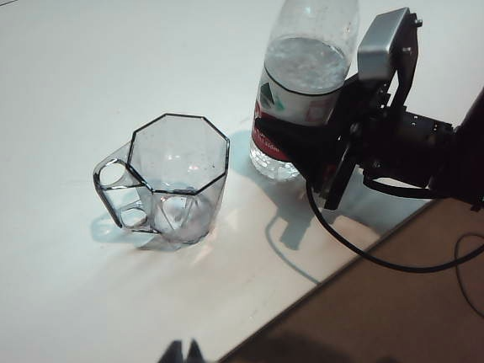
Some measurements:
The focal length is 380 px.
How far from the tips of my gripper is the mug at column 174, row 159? Roughly 26.6 cm.
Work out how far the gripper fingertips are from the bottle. Roughly 25.6 cm.
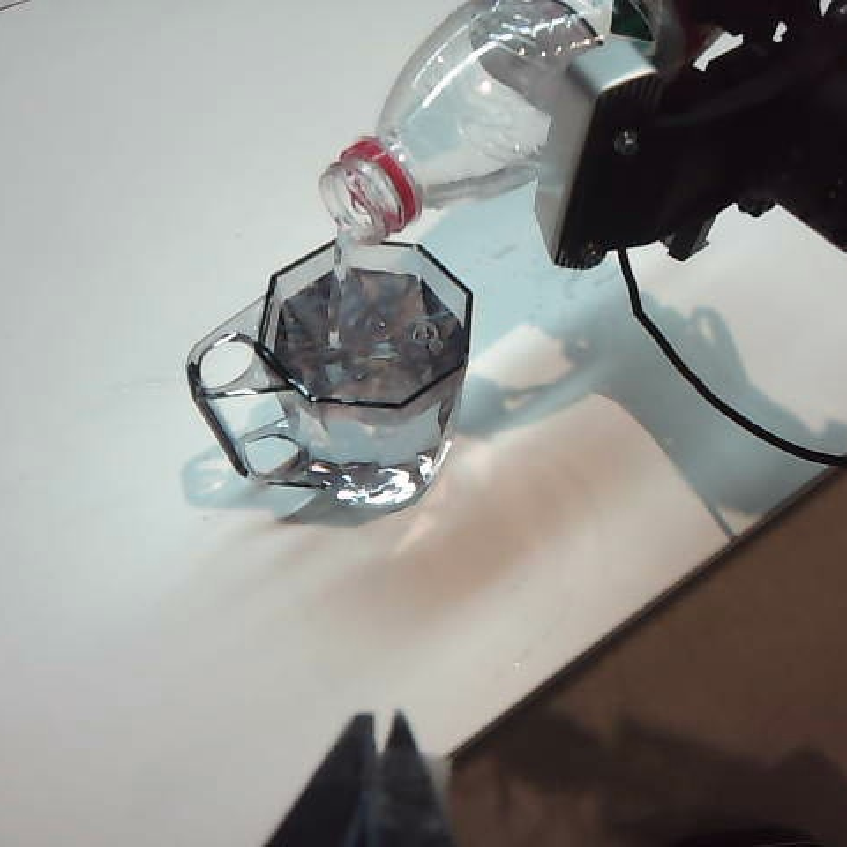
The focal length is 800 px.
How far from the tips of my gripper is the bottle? Roughly 22.4 cm.
